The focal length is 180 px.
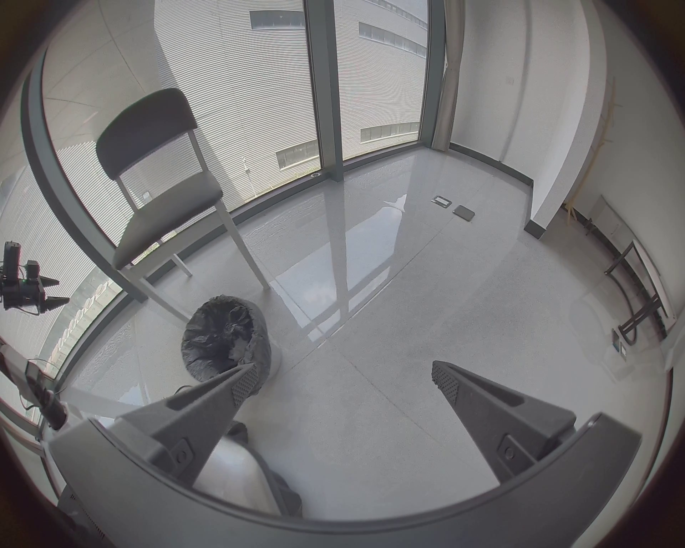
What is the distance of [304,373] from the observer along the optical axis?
0.54 metres

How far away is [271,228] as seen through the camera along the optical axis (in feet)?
3.21

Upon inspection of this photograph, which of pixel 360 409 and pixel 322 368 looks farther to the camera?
pixel 322 368

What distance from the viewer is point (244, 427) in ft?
1.32

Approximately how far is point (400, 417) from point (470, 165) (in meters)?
2.28

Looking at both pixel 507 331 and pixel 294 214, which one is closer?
pixel 507 331

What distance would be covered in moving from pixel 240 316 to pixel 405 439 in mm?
583

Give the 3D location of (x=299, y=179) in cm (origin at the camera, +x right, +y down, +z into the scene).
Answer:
(-30.2, -66.6, 119.6)

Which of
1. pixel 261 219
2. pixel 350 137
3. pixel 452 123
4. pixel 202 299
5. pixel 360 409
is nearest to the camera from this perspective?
pixel 360 409

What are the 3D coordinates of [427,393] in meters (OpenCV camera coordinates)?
(0.264, 0.371, 0.481)

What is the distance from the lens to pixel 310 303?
0.70 meters

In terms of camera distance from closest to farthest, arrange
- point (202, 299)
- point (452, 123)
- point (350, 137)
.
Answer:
point (202, 299), point (350, 137), point (452, 123)

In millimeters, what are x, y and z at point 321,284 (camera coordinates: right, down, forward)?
(-84, 44, 745)

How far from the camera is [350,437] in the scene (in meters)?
0.42

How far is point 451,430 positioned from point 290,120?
1.64 meters

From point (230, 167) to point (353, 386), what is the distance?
47.63 inches

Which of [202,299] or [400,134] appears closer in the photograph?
[202,299]

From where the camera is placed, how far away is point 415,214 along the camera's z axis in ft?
3.31

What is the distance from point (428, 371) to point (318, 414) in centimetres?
37.0

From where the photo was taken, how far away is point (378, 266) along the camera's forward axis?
78.7 centimetres

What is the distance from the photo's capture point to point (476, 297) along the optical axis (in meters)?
0.67

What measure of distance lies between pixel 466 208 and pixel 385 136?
1079 millimetres

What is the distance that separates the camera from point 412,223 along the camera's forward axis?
95.4 cm
